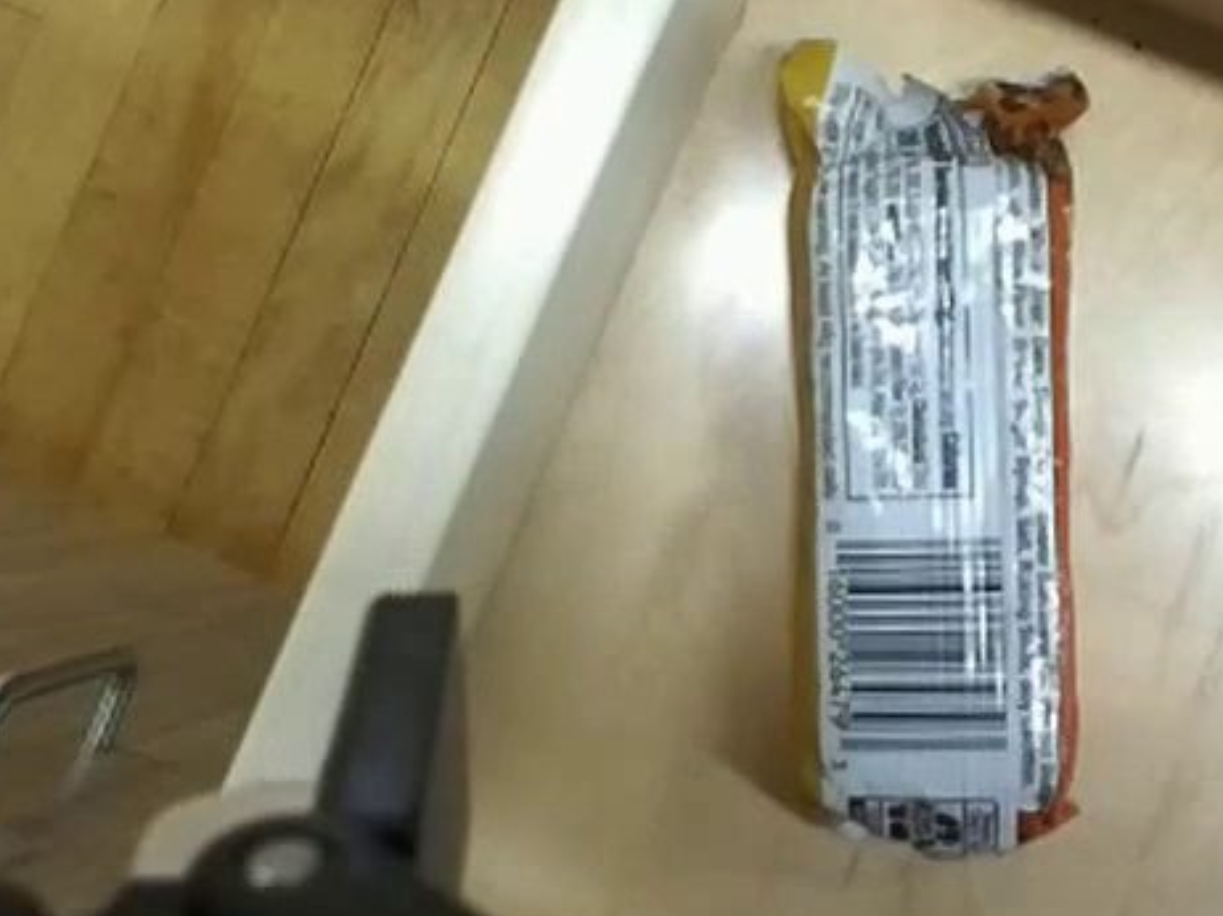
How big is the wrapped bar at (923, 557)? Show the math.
Actual span ≈ 11.8 cm
Endpoints: (918, 850), (933, 86)
Span in pixels = √((933 - 918)² + (850 - 86)²) = 764 px
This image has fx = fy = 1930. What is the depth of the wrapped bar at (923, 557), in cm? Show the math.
Distance = focal length × actual span / span in pixels = 1930 × 11.8 / 764 = 29.8 cm
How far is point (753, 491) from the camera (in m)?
0.32
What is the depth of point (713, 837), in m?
0.32
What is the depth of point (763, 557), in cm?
31.7
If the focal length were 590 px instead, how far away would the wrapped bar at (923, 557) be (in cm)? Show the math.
Distance = focal length × actual span / span in pixels = 590 × 11.8 / 764 = 9.1 cm
